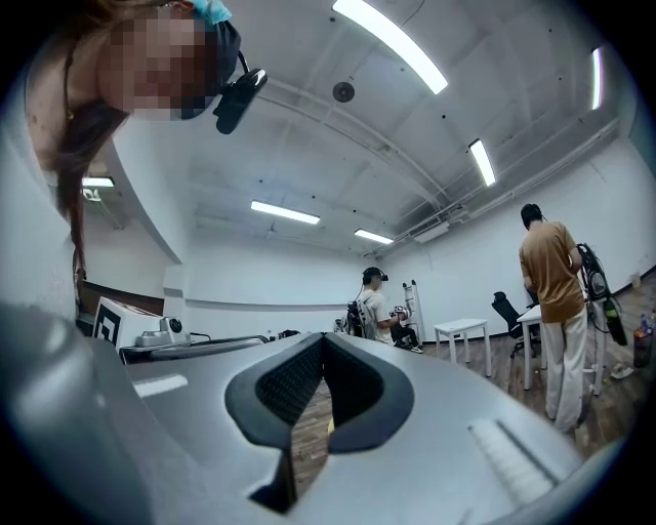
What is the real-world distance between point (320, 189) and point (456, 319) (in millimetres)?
3905

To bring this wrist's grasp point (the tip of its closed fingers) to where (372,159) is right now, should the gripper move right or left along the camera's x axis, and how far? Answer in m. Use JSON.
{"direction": "right", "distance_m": 0.699}

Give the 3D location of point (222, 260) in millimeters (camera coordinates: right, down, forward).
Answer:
(-2047, 80, 2727)

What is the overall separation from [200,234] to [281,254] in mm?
1780

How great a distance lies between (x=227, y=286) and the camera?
264.3 cm

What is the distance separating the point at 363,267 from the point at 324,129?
3.62 meters

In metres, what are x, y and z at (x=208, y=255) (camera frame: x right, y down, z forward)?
(-2.311, -0.022, 2.605)

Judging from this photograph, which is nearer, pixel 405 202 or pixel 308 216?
pixel 308 216

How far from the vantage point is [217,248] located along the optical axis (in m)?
2.73

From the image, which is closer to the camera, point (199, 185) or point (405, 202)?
point (199, 185)

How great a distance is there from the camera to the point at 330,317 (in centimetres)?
355.6

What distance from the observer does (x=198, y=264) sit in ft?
8.10

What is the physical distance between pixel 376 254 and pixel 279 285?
3078 mm

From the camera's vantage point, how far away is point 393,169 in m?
2.19

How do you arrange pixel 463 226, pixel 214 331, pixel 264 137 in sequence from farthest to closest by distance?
pixel 463 226, pixel 214 331, pixel 264 137

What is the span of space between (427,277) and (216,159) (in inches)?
191.85

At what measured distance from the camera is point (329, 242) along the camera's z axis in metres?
3.88

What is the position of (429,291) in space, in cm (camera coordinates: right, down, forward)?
(254.0, 85.3, 331.9)

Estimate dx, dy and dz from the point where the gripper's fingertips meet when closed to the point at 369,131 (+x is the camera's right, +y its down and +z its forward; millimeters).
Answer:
(578, -1708, 1564)

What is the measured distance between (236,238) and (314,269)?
1.88 m

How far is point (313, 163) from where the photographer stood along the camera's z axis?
212.5cm

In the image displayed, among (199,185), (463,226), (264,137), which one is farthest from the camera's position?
(463,226)

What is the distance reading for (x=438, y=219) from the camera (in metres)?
2.87

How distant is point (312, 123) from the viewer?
4.951 feet

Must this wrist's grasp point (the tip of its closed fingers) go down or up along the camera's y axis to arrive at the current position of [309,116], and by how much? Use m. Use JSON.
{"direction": "up", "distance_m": 1.684}

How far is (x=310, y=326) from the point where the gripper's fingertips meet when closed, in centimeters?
350.3

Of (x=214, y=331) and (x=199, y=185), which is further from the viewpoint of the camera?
(x=214, y=331)
